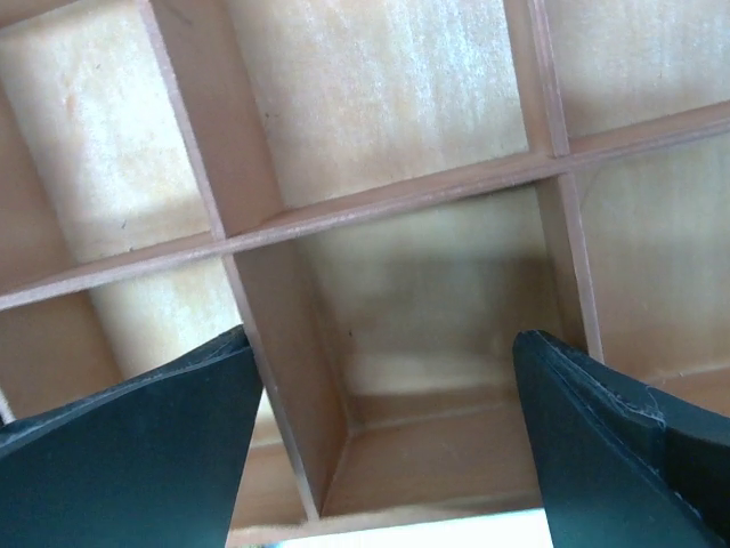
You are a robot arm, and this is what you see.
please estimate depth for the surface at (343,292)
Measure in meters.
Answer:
Somewhere near 0.160 meters.
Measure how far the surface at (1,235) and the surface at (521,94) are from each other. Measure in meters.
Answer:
roughly 0.155 meters
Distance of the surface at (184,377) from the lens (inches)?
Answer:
About 3.9 inches from the camera.
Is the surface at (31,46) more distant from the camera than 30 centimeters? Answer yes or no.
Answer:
No
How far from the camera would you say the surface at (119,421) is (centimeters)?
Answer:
I'd estimate 8.2 centimeters.
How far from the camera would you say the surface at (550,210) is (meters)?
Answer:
Roughly 0.128 meters.
